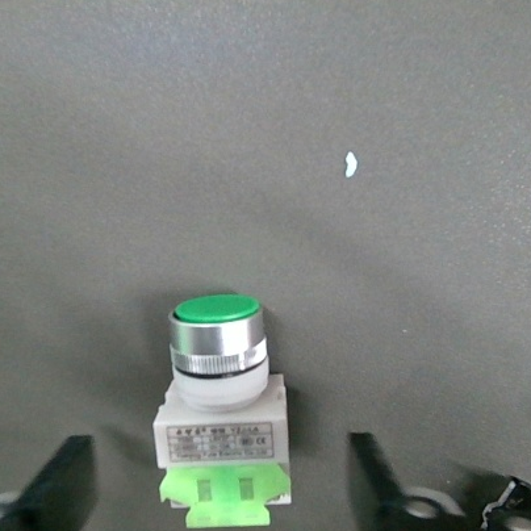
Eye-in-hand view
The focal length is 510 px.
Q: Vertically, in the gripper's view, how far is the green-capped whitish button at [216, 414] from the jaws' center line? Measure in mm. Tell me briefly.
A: Around 28 mm up, I think.
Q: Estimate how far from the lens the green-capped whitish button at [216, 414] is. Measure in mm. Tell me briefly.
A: The camera is 140 mm from the green-capped whitish button at [216, 414].
